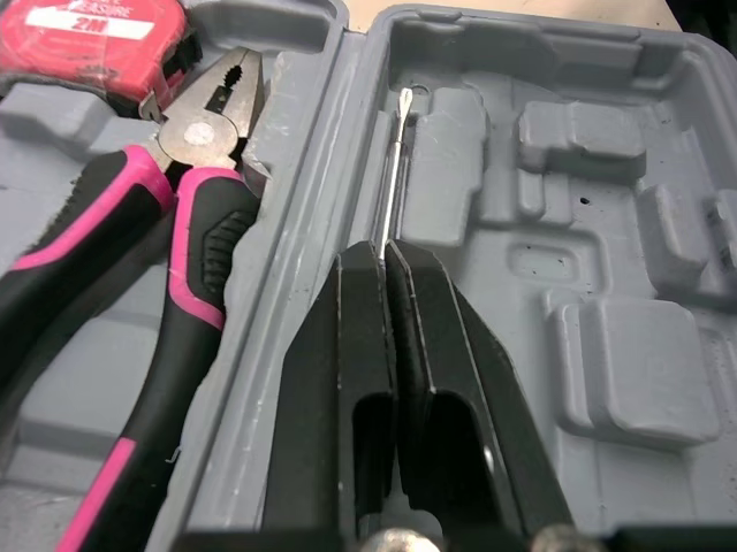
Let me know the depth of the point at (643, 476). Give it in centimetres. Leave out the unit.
8.9
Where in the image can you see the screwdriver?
(397, 171)
